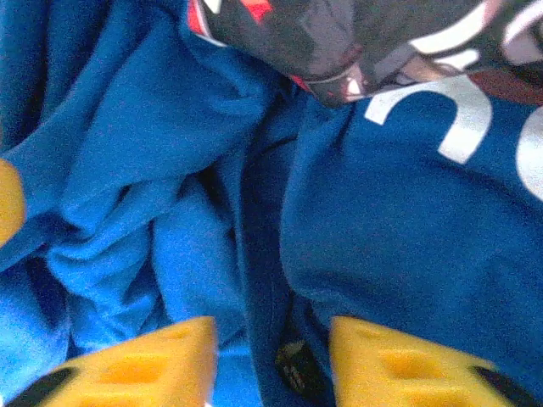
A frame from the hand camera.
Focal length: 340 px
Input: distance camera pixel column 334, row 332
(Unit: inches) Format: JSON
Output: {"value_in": 3.5}
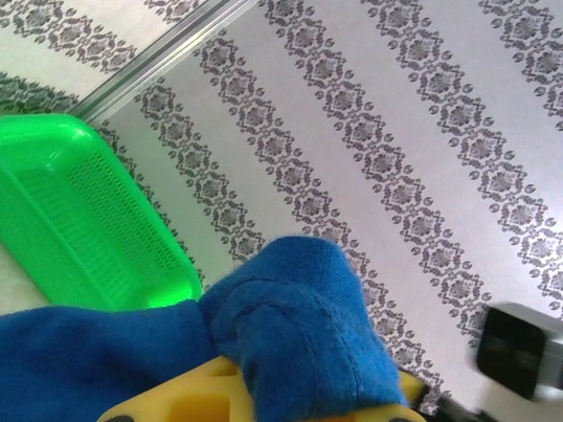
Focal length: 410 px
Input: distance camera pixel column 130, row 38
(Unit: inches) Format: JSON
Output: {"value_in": 24.9}
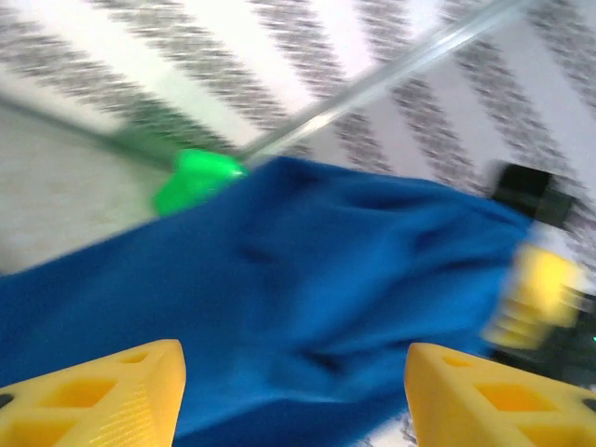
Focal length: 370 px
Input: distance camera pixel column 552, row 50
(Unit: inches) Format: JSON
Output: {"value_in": 25.6}
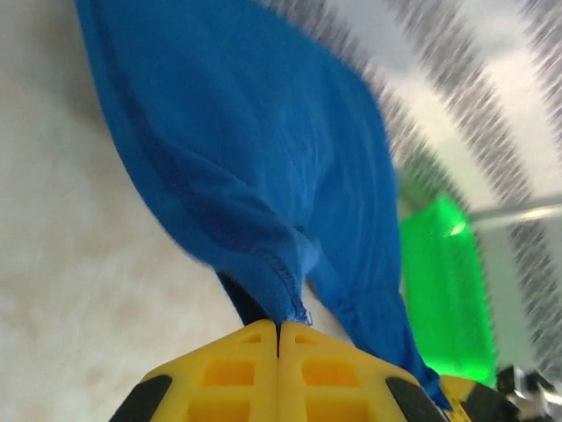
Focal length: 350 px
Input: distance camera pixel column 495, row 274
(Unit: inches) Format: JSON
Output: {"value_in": 32.4}
